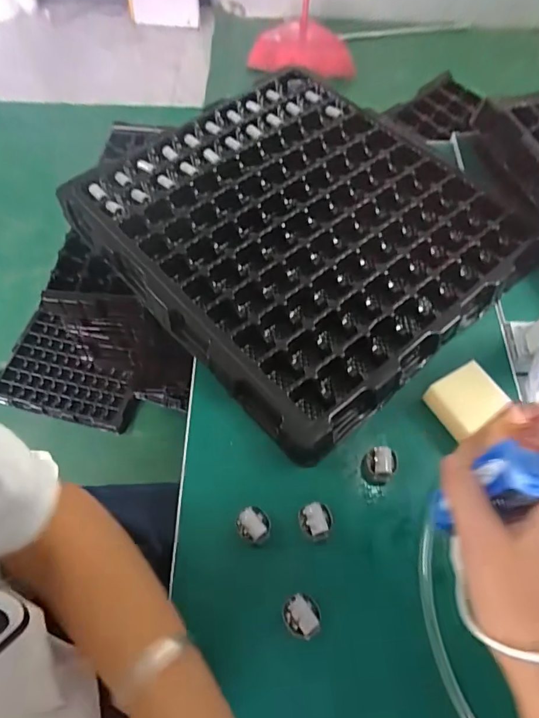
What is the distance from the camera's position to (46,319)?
128.4cm

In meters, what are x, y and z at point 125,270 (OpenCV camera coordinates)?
(-0.139, -0.085, 0.448)

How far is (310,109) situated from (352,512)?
1.499 feet

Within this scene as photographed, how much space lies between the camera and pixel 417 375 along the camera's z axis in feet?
1.369

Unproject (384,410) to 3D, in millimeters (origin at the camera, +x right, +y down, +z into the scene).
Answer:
(99, 44, 392)

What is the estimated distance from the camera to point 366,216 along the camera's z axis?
0.476 meters

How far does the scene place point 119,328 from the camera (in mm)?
603

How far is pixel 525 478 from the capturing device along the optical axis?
20.8cm

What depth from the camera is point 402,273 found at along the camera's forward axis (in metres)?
0.444

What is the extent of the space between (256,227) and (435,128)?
372 millimetres

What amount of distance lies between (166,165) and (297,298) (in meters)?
0.230

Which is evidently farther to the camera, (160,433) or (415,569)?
(160,433)

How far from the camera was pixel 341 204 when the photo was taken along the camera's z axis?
0.483 meters

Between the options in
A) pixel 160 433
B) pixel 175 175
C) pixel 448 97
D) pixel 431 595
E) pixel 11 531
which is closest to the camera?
pixel 11 531

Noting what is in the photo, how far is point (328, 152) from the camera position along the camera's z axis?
0.514m

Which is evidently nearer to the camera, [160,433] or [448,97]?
[448,97]

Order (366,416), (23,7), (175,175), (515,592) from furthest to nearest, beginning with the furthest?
1. (23,7)
2. (175,175)
3. (366,416)
4. (515,592)

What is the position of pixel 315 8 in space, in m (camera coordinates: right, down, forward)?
(0.181, -1.366, 1.828)

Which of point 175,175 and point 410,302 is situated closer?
point 410,302

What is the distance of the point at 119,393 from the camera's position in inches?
46.90

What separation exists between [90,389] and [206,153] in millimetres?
848

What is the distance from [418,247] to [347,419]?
193 mm

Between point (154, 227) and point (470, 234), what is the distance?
12.59 inches
